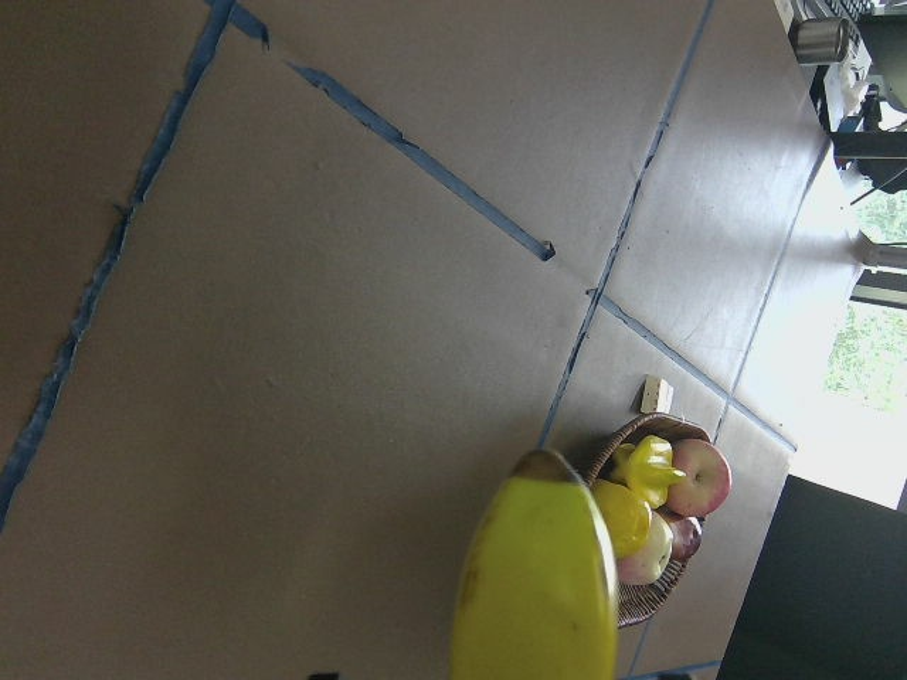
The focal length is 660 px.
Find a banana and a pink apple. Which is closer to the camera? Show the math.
Banana: at (536, 605), depth: about 12.3 cm
Pink apple: at (703, 489), depth: about 69.6 cm
Compare the depths: 12.3 < 69.6
Answer: banana
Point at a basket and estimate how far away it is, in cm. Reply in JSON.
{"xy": [641, 601], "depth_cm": 72.2}
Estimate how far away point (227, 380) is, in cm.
35.7
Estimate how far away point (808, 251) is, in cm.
99.8
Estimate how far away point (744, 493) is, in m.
1.038
